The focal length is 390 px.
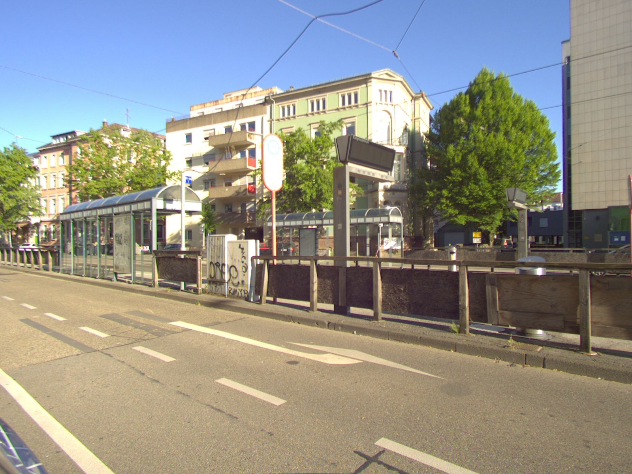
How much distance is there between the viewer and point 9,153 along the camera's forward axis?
55.7m

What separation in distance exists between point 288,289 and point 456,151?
86.8 ft

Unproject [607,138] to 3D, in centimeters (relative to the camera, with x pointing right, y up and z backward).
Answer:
(2383, 787, -3230)

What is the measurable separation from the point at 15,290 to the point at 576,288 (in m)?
14.8

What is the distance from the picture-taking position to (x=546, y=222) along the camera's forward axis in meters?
64.3

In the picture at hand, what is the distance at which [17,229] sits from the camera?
63986 millimetres

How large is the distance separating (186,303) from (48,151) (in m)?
63.8

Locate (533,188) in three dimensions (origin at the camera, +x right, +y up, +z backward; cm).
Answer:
(1730, 376, -3138)

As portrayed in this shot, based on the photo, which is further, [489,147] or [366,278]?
[489,147]

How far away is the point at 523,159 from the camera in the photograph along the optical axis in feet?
93.6

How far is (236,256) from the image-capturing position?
8.99 m

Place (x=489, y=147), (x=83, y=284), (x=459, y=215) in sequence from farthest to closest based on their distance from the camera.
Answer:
(x=459, y=215) → (x=489, y=147) → (x=83, y=284)

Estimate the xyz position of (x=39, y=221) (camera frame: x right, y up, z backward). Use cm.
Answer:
(-4277, 243, -6076)

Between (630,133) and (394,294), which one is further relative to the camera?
(630,133)

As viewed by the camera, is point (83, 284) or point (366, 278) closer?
point (366, 278)

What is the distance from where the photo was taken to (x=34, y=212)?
55.1m

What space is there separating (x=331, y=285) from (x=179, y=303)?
4.16 m

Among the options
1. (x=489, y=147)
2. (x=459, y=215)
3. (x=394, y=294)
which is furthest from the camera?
(x=459, y=215)

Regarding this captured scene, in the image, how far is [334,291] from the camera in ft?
23.4

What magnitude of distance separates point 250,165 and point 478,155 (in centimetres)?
2216

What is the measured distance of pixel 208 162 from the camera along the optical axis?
44.7 meters

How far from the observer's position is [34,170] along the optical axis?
60.8 metres

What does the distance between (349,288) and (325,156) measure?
28225 millimetres
